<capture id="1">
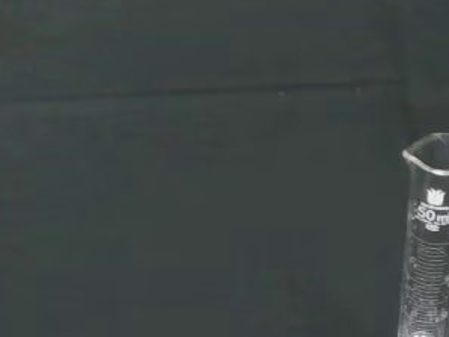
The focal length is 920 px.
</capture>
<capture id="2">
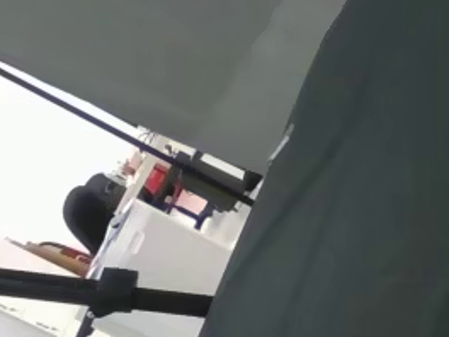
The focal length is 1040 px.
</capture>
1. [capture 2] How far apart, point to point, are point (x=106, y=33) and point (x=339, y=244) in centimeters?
101.1 centimetres
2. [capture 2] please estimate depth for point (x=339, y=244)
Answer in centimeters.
51.8 centimetres
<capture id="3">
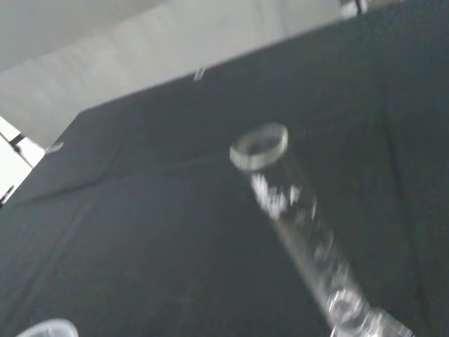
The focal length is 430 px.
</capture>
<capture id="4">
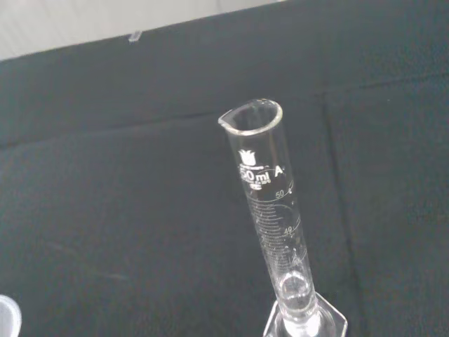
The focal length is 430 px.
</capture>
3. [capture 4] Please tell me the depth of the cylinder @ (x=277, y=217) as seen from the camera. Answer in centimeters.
22.9 centimetres
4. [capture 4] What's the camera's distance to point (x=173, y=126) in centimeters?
58.3 centimetres
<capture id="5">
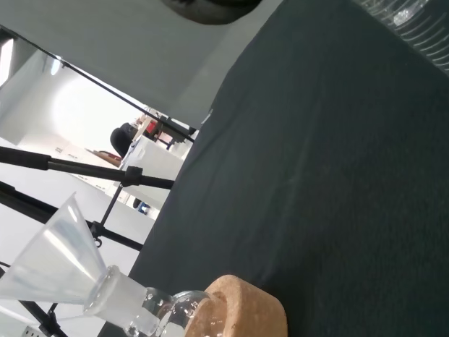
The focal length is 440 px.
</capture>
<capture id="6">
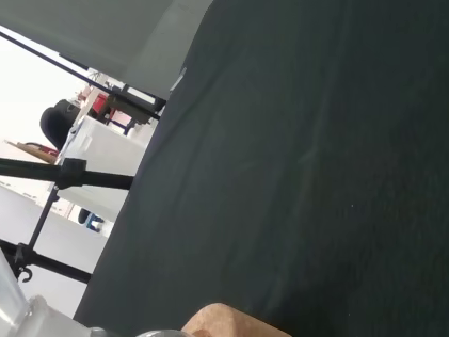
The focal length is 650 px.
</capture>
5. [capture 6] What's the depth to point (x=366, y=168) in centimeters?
25.6 centimetres
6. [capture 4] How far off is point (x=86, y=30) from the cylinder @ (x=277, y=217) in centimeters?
87.3 centimetres
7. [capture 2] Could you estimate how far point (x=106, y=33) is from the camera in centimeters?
147.9 centimetres
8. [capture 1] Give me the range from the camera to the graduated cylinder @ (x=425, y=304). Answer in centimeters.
44.2 centimetres
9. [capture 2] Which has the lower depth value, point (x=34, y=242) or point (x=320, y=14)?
Point (x=320, y=14)
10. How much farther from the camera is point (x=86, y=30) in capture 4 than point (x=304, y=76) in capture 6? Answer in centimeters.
57.4 centimetres
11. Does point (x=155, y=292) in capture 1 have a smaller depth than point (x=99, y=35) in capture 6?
Yes
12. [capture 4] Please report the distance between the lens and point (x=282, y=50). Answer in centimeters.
67.0 centimetres
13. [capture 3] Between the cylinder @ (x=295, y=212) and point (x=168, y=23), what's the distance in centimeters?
132.4 centimetres
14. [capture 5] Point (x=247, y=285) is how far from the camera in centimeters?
23.5 centimetres
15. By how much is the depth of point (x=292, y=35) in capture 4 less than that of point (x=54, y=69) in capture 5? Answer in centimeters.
611.4 centimetres
